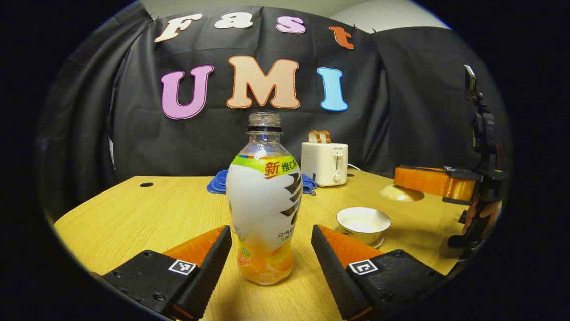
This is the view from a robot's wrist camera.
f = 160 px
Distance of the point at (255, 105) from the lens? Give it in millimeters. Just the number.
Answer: 703
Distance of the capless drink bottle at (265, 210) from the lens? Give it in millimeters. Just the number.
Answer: 109
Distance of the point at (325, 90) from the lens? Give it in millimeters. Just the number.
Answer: 799
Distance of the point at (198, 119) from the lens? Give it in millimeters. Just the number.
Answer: 630
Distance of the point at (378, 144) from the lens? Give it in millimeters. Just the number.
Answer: 894
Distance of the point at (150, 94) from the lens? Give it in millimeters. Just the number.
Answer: 503
